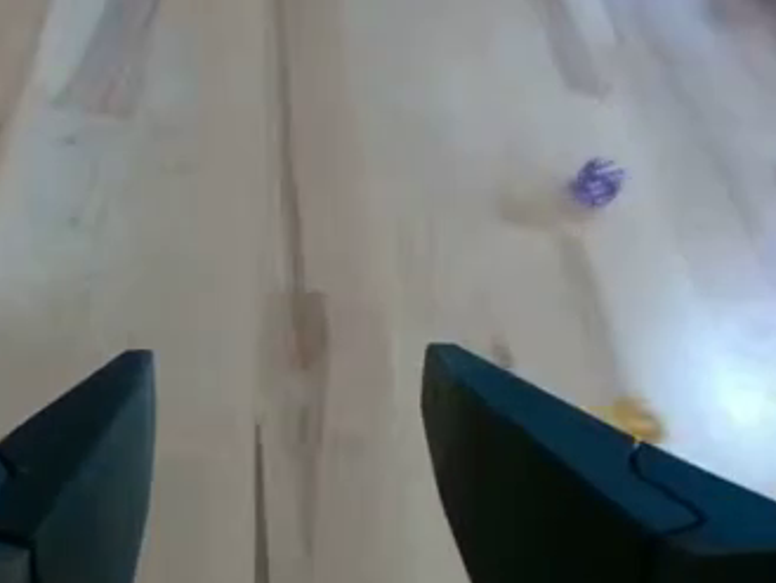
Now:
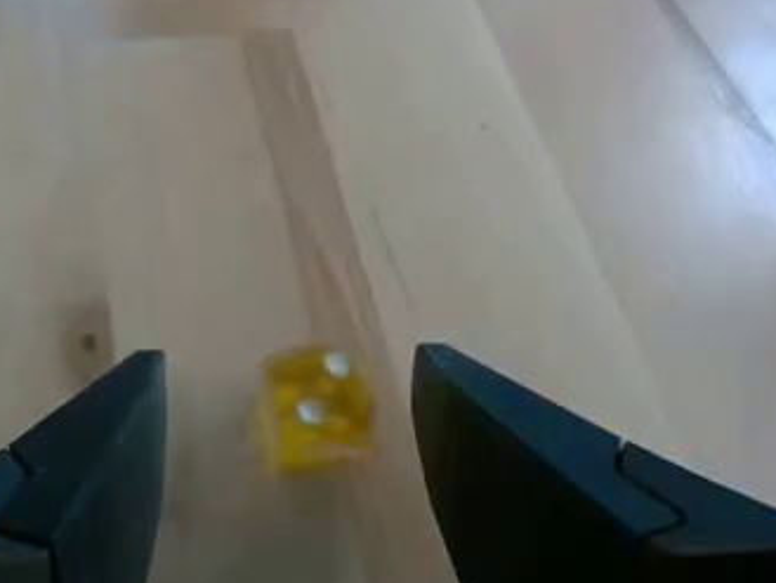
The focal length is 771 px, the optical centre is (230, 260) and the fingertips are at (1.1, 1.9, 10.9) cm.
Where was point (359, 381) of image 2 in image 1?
[658, 432]
